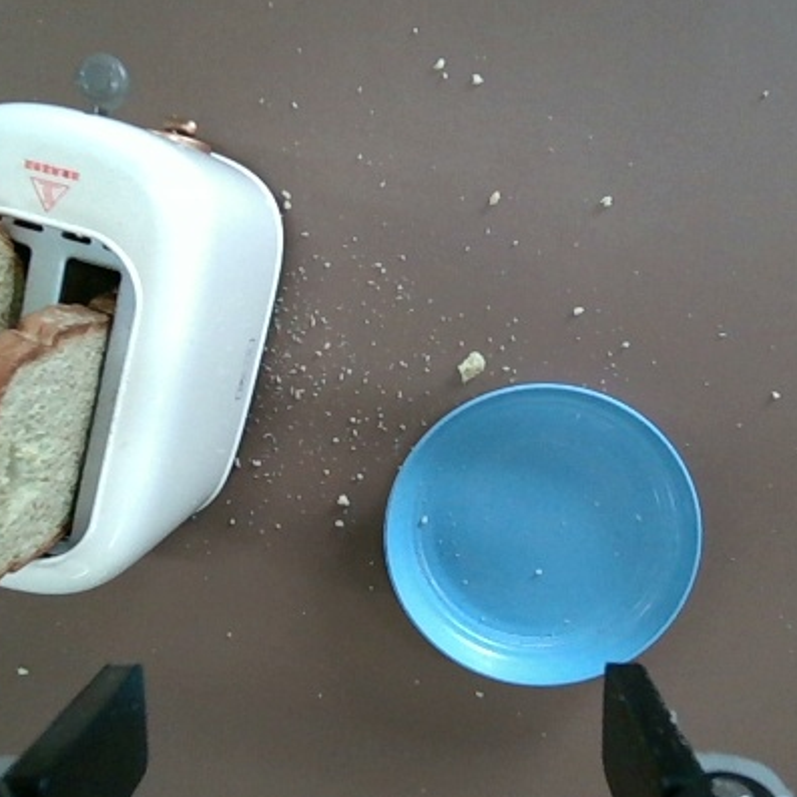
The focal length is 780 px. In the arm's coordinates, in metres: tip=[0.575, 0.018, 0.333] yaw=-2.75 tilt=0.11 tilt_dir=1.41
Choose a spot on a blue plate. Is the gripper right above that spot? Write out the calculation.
Blue plate: pixel (543, 522)
Where the gripper would land: (440, 390)
Error right in the picture ≈ 0.065 m
Error up in the picture ≈ -0.086 m
Picture right, in the arm's axes = (cos(yaw), sin(yaw)) = (cos(-2.75), sin(-2.75)) = (-0.924, -0.382)
Picture up, in the arm's axes = (-sin(yaw), cos(yaw)) = (0.382, -0.924)
Move = error right × picture right + error up × picture up = 0.065 × (-0.924, -0.382) + (-0.086) × (0.382, -0.924) = (-0.093, 0.055) m
Goal = tip + move = (0.575, 0.018) + (-0.093, 0.055) = (0.482, 0.073) m
Length of the move = √((-0.093)² + 0.055²) = 0.108 m
Lined up (within 0.02 m)? 0.108 ≥ 0.02, so no
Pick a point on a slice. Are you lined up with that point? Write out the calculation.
Slice: pixel (21, 408)
Where the gripper would land: (440, 390)
Error right in the picture ≈ -0.146 m
Error up in the picture ≈ 0.034 m, after correcting for the viewing angle (in raw pixels, the point is below the landing spot)
Picture right, in the arm's axes = (cos(yaw), sin(yaw)) = (cos(-2.75), sin(-2.75)) = (-0.924, -0.382)
Picture up, in the arm's axes = (-sin(yaw), cos(yaw)) = (0.382, -0.924)
Move = error right × picture right + error up × picture up = -0.146 × (-0.924, -0.382) + 0.034 × (0.382, -0.924) = (0.148, 0.024) m
Goal = tip + move = (0.575, 0.018) + (0.148, 0.024) = (0.723, 0.042) m
Length of the move = √(0.148² + 0.024²) = 0.150 m
Lined up (within 0.02 m)? 0.150 ≥ 0.02, so no
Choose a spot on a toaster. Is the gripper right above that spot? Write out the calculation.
Toaster: pixel (109, 205)
Where the gripper would land: (440, 390)
Error right in the picture ≈ -0.132 m
Error up in the picture ≈ 0.111 m
Picture right, in the arm's axes = (cos(yaw), sin(yaw)) = (cos(-2.75), sin(-2.75)) = (-0.924, -0.382)
Picture up, in the arm's axes = (-sin(yaw), cos(yaw)) = (0.382, -0.924)
Move = error right × picture right + error up × picture up = -0.132 × (-0.924, -0.382) + 0.111 × (0.382, -0.924) = (0.164, -0.052) m
Goal = tip + move = (0.575, 0.018) + (0.164, -0.052) = (0.739, -0.034) m
Length of the move = √(0.164² + (-0.052)²) = 0.172 m
Lined up (within 0.02 m)? 0.172 ≥ 0.02, so no
